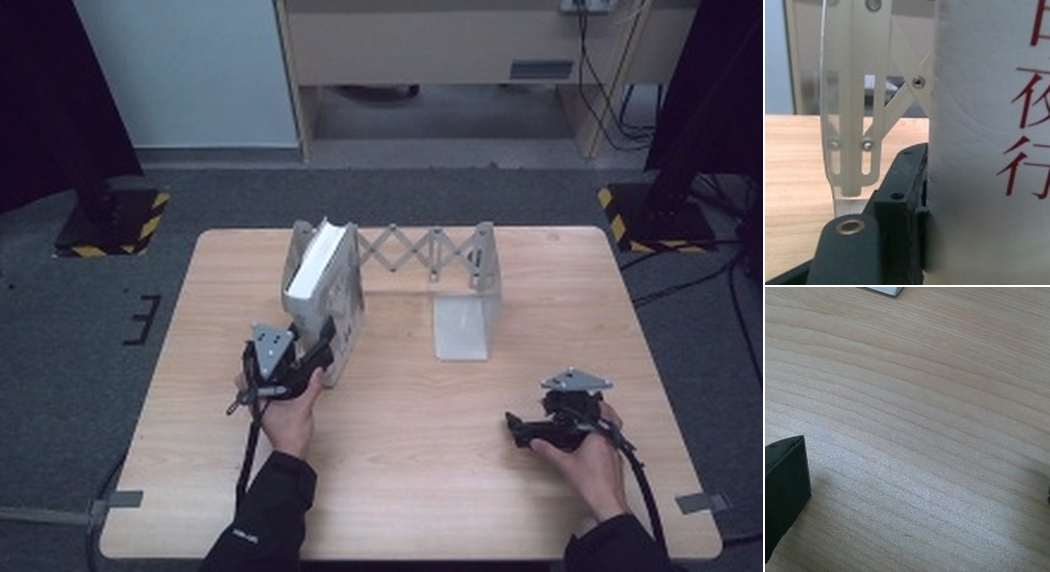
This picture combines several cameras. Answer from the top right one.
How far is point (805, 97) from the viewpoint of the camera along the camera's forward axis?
56.52 inches

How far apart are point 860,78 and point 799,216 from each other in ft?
0.37

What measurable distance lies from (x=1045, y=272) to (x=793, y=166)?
10.80 inches

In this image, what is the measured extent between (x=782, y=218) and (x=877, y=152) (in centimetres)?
8.2

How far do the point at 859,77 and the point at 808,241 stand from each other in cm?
11.6

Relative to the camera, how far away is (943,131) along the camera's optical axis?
66mm

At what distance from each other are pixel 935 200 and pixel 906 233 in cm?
1.0

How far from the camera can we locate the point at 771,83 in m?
1.30

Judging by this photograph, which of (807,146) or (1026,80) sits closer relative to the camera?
(1026,80)

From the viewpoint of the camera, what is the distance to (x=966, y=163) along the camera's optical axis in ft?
0.22

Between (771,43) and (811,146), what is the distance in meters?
1.02

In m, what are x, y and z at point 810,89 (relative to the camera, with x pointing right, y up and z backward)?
(-0.410, 0.227, -1.526)

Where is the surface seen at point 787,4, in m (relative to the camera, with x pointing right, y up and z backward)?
(-0.392, 0.460, -1.192)

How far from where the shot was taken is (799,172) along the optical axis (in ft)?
1.01

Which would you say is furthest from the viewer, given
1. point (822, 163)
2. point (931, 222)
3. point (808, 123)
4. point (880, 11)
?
point (808, 123)

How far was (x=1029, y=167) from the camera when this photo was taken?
0.205 feet

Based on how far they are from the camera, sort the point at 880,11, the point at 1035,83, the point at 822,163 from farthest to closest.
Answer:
the point at 822,163
the point at 880,11
the point at 1035,83

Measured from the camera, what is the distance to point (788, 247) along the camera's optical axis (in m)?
0.23

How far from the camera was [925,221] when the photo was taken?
0.08 metres

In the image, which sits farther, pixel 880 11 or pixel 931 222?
pixel 880 11

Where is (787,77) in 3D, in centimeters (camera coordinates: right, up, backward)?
(-42.9, 23.6, -130.0)

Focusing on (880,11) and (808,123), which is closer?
(880,11)

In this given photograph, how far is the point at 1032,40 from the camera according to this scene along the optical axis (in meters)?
0.05
